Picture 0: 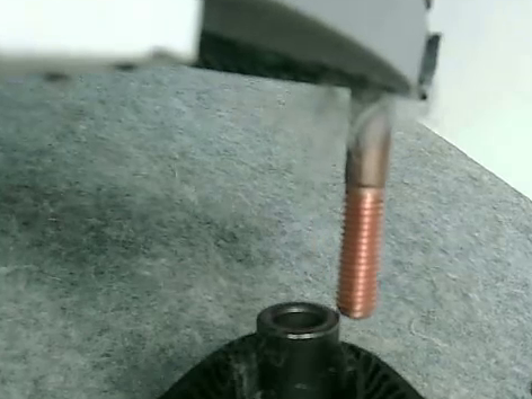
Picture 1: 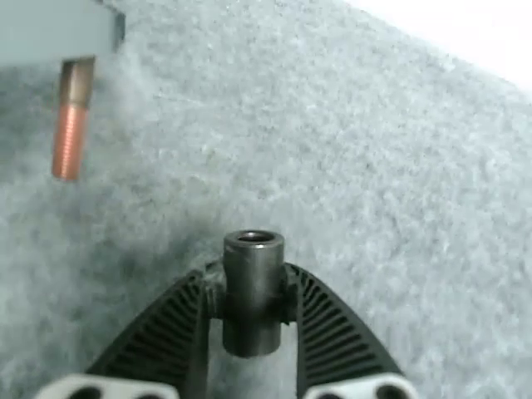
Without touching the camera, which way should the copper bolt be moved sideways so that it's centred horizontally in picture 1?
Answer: Right
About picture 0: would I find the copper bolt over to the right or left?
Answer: Right
